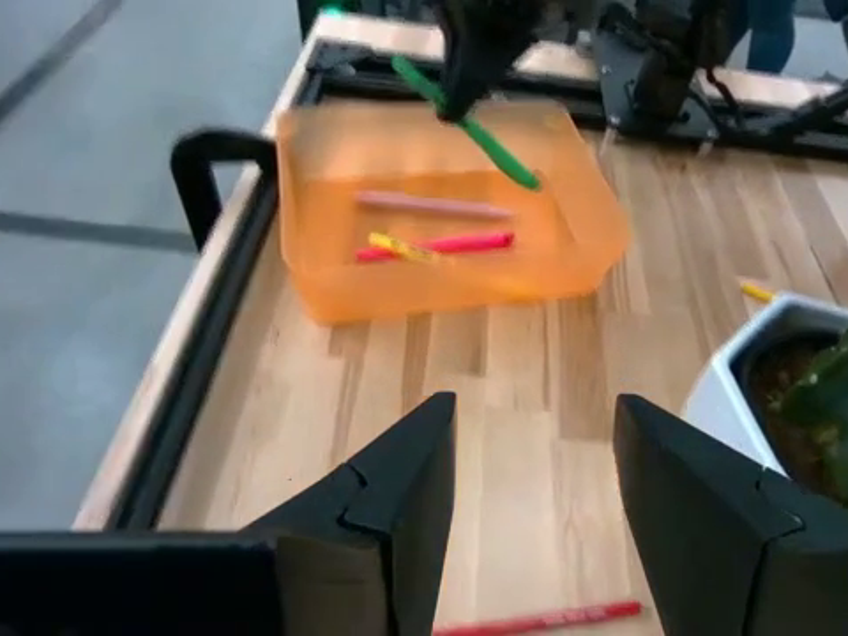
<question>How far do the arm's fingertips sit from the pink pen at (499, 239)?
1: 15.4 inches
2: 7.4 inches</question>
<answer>1</answer>
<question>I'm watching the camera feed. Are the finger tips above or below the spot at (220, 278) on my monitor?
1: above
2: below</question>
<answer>2</answer>
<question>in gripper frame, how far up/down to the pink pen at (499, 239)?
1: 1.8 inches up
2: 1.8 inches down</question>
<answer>2</answer>
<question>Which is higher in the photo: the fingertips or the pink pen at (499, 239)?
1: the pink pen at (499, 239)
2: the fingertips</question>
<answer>1</answer>
